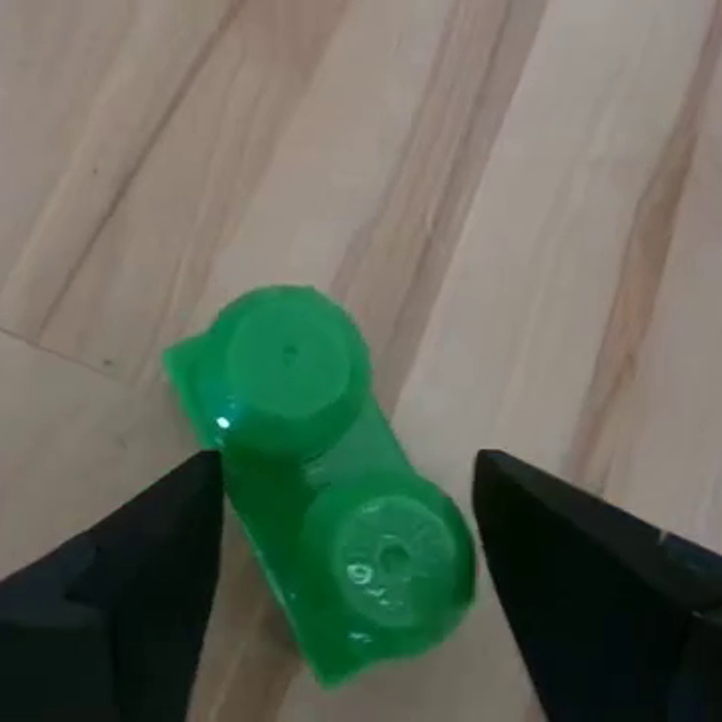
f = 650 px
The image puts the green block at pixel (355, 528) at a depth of 9 cm.
